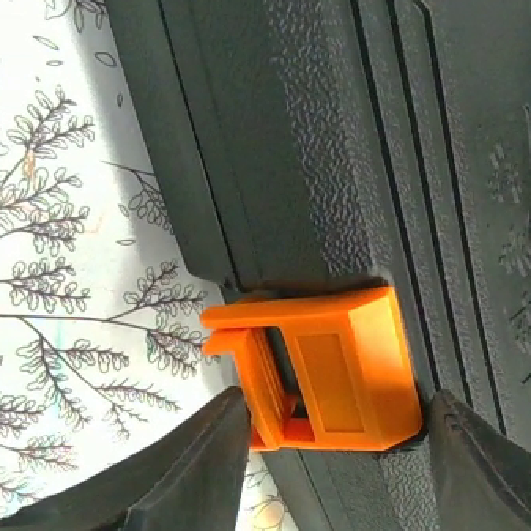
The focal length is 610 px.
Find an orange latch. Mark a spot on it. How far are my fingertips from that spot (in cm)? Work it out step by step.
Where the fingertips would meet: at (336, 401), depth ~ 14.9 cm
Orange latch: at (345, 344), depth ~ 13.3 cm
Forward = object depth - fingertip depth = 13.3 - 14.9 = -1.6 cm
Right of the fingertips ~ 0.2 cm
Down from the fingertips ~ -1.4 cm
Total distance = sqrt(forward**2 + right**2 + down**2) = sqrt((-1.6)**2 + 0.2**2 + (-1.4)**2) = 2.1 cm
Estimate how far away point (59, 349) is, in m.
0.15
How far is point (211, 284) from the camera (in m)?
0.18
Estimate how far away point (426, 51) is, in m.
0.14
